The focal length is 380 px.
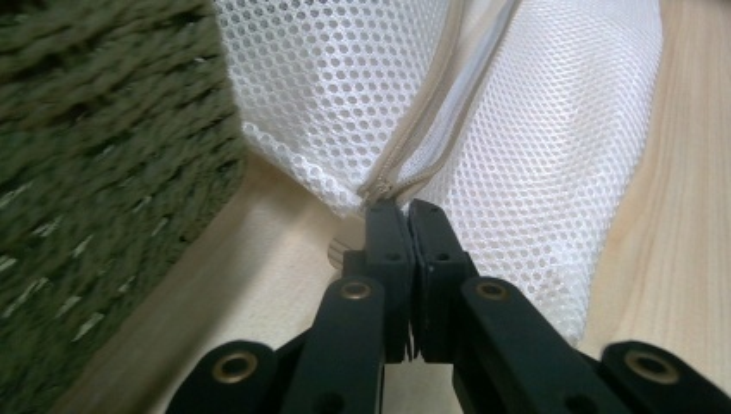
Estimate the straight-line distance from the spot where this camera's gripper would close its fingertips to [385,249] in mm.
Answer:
31

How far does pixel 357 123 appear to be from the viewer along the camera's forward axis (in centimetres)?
12.3

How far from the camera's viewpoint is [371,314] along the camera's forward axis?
0.065 metres

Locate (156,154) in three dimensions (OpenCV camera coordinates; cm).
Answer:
(-4.9, -1.2, 8.8)

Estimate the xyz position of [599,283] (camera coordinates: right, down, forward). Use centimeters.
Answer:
(8.1, 2.6, 12.8)

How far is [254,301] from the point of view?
111 mm

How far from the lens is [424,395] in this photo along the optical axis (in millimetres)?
104

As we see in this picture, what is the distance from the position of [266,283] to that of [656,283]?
0.142m

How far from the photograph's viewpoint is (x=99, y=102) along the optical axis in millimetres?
69

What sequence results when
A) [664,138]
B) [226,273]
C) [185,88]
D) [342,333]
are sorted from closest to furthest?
[342,333] → [185,88] → [226,273] → [664,138]

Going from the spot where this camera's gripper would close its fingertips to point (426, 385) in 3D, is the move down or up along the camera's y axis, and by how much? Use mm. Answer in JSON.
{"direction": "down", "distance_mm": 43}

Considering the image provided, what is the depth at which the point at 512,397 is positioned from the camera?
51mm

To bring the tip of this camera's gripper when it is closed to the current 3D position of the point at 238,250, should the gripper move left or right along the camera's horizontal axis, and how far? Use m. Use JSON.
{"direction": "left", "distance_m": 0.050}

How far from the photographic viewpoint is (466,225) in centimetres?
12.3

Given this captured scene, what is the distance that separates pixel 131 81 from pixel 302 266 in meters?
0.069

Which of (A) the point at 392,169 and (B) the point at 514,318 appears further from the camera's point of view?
(A) the point at 392,169

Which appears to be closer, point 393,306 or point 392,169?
point 393,306

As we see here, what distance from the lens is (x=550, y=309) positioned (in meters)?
0.102

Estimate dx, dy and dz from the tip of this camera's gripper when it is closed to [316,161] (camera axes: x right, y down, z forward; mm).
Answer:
(-26, -22, 8)

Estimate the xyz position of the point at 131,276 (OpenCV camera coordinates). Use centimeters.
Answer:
(-6.1, 1.8, 9.6)

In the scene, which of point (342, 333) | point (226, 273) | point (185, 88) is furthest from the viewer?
point (226, 273)

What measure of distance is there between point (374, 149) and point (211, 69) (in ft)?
0.178

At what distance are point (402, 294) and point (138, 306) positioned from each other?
7.6 cm

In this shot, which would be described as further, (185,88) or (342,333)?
(185,88)

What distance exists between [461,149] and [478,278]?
0.086 meters

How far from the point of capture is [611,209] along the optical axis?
0.466 ft

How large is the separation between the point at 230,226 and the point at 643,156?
0.625ft
